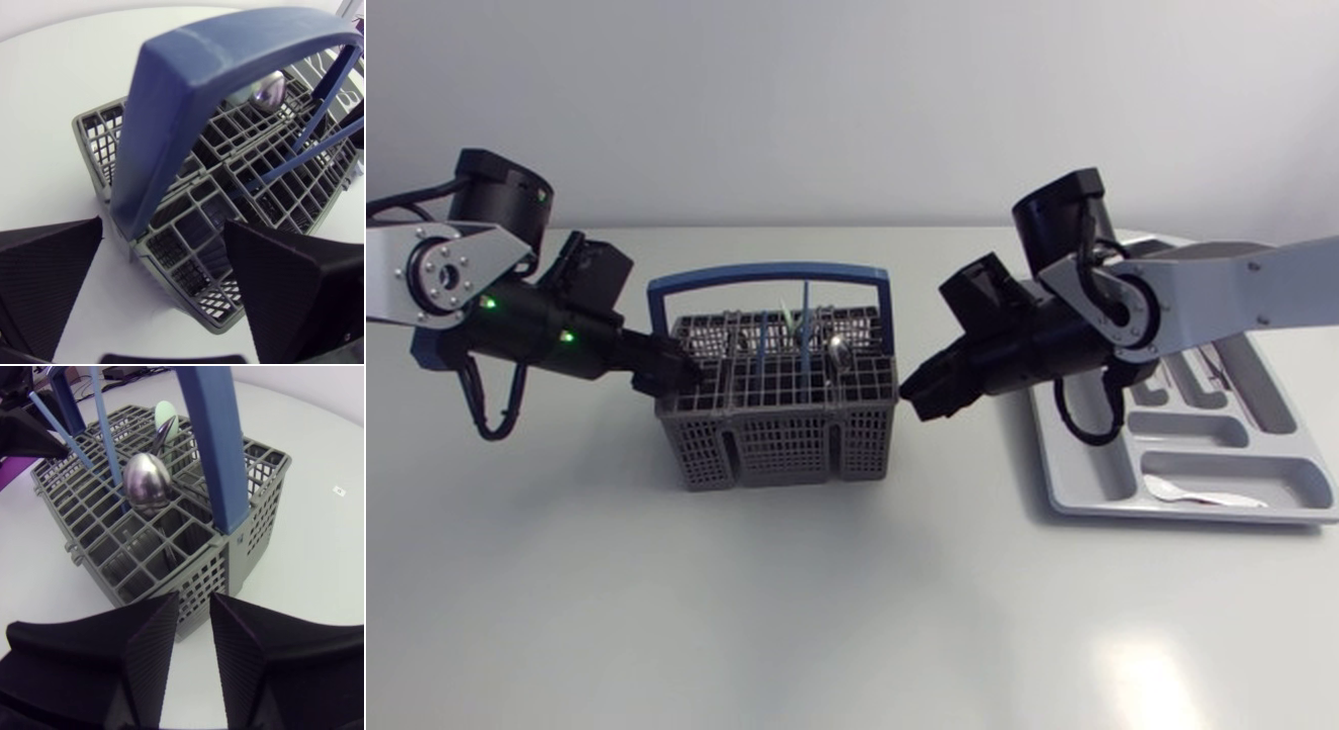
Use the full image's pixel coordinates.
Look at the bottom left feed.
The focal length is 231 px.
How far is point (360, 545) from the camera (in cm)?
22.7
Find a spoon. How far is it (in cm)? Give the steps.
Position in the image: (149, 475)
Edge pixels: (126, 496), (167, 469)
Span in the image = √((167 − 126)² + (496 − 469)²) = 49 px
True span ≈ 2.8 cm
Distance = focal length × true span / span in the image = 231 × 2.8 / 49 = 13.2 cm
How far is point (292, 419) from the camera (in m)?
0.400
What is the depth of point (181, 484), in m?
0.136
